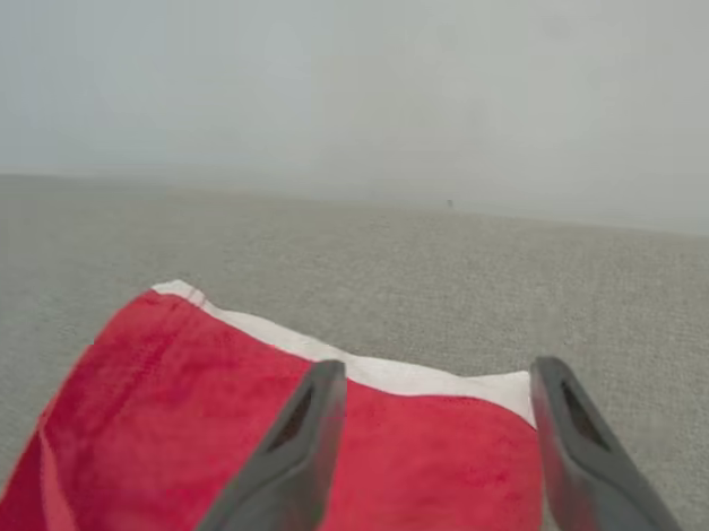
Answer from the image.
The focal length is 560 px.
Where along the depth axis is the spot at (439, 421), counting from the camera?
It's about 18.7 cm away.
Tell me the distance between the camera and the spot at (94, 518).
Somewhere near 18.0 cm.
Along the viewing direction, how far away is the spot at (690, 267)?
Roughly 29.3 cm.
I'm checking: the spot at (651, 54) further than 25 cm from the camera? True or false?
true
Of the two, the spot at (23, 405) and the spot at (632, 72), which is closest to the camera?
The closer one is the spot at (23, 405).
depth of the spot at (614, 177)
47.8 cm or so.
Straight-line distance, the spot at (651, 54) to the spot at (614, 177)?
Around 10.3 cm, point to point.
